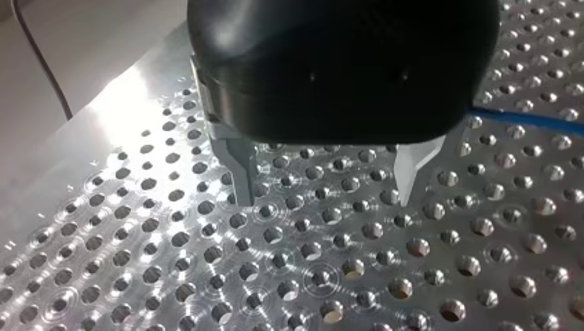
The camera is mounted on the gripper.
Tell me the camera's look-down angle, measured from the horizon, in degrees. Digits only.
47
